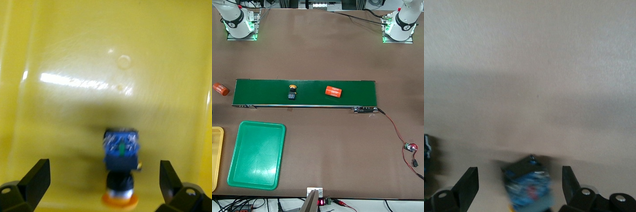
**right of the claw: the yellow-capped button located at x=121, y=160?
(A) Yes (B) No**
A

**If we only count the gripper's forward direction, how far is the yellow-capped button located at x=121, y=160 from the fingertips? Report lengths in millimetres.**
22 mm.

